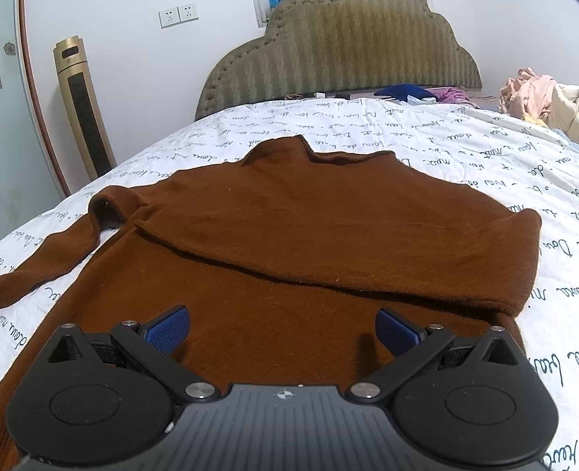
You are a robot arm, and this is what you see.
What distance separates the padded olive headboard at pixel (344, 49) from the camera, in meters? Just the number.
=> 1.218
please estimate depth for the gold tower fan at pixel (83, 106)
I need it in meters. Just the number.
=> 0.767
Depth reading at the white printed bedsheet at pixel (457, 140), in meters? Just the number.
=> 0.444
